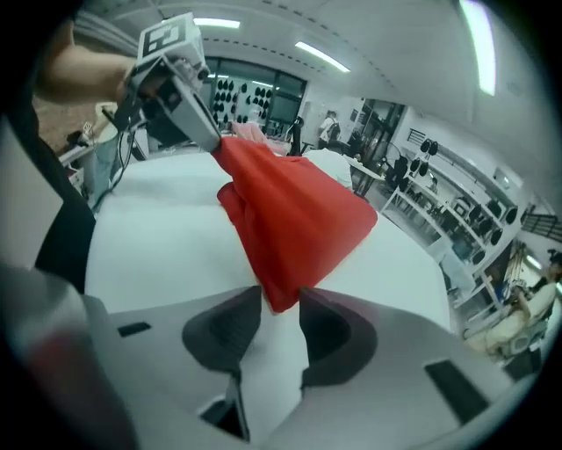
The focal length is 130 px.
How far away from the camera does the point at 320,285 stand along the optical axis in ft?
0.459

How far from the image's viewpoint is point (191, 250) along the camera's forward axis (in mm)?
130

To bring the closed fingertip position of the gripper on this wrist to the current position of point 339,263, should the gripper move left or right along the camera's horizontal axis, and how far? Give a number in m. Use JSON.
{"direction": "right", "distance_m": 0.089}

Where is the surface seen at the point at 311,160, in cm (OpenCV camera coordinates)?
(27.1, -53.5, 105.7)

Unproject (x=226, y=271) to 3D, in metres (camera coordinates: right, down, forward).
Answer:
(-0.054, 0.049, 0.124)

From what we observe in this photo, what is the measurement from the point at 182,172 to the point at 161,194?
10.1 centimetres

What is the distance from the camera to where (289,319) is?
103mm

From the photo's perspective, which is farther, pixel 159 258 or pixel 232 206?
pixel 232 206

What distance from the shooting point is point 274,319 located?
101 millimetres

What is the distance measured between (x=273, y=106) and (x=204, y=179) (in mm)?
4562

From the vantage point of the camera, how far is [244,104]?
2.965 meters

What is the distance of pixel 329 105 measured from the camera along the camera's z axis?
3351 millimetres

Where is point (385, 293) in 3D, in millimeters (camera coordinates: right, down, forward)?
(151, 101, 147)

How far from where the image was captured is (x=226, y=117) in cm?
304.2

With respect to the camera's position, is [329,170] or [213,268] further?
[329,170]

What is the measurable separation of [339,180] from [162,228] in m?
1.169

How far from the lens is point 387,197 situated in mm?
2973

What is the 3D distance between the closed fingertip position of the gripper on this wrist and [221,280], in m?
0.049

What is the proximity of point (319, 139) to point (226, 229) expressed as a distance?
15.031 feet

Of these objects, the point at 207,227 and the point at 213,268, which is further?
the point at 207,227

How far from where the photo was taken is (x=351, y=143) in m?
4.495

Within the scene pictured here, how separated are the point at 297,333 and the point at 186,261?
0.127 metres

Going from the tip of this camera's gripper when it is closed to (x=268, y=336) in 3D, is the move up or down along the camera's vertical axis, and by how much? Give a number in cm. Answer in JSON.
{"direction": "down", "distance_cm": 4.0}

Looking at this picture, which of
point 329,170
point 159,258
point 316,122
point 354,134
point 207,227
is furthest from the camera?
point 354,134

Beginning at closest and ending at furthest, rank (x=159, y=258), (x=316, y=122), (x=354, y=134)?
(x=159, y=258) → (x=316, y=122) → (x=354, y=134)

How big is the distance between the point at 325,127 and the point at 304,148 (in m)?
1.965

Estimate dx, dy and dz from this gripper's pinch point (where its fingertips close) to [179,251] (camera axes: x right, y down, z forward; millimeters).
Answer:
(-103, -21, 17)
